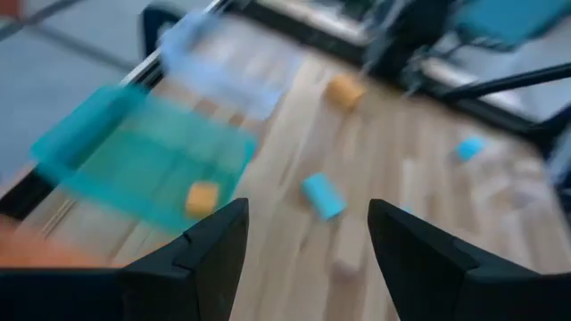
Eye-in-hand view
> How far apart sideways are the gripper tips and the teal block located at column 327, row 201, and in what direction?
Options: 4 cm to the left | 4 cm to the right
4 cm to the right
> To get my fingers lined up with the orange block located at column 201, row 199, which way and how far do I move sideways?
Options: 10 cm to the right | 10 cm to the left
10 cm to the left
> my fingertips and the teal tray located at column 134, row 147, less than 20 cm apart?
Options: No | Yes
No
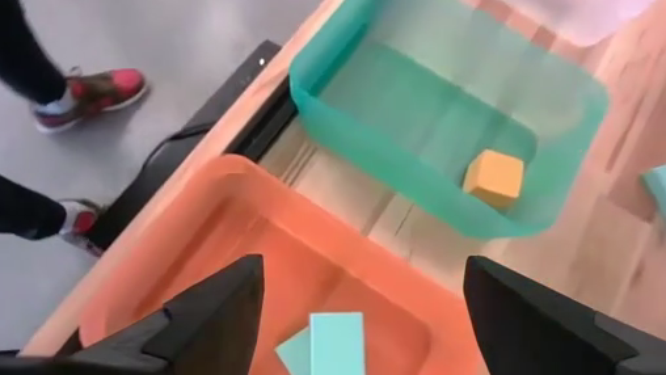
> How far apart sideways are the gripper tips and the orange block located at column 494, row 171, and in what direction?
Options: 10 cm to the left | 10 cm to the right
10 cm to the right
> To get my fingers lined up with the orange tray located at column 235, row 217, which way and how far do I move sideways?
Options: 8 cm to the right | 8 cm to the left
8 cm to the left
